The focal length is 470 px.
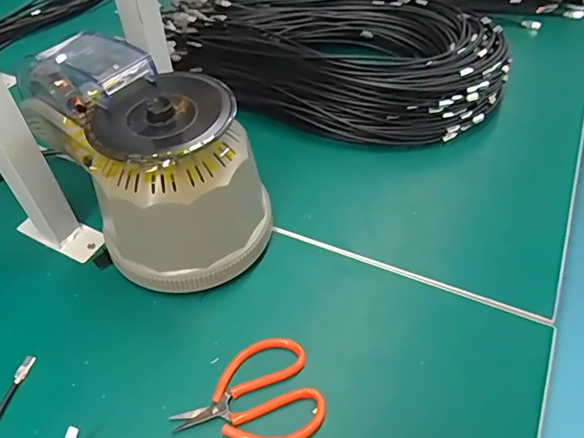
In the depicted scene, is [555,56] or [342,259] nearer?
[342,259]

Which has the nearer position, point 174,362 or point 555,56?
point 174,362

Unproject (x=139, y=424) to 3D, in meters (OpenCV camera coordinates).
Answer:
(-0.117, 0.158, 0.349)

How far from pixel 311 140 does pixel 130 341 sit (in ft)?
0.994

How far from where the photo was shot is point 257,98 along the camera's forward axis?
60.1cm

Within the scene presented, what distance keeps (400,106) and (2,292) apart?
0.458m

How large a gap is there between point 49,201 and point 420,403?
0.379m

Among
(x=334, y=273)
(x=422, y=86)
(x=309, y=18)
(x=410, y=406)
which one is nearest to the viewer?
(x=410, y=406)

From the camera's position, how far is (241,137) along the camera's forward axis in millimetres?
405

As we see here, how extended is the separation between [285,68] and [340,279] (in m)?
0.275

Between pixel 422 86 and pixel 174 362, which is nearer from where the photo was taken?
pixel 174 362

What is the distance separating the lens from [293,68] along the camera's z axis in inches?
22.23

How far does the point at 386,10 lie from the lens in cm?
69.5

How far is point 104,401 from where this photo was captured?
36.2 cm

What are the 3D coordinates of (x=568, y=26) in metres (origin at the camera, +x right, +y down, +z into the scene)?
(0.411, -0.287, 0.757)

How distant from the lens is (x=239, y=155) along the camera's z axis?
0.396 m

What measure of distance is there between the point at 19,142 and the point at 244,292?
231 millimetres

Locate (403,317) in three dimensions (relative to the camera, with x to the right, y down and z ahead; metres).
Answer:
(0.099, 0.089, 0.427)

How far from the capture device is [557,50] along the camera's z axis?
0.748 meters

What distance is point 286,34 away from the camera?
695 mm

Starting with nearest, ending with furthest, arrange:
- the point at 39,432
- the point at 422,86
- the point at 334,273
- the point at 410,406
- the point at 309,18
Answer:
the point at 39,432
the point at 410,406
the point at 334,273
the point at 422,86
the point at 309,18

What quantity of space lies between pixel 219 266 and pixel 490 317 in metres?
0.237

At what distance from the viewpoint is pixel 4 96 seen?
1.168ft
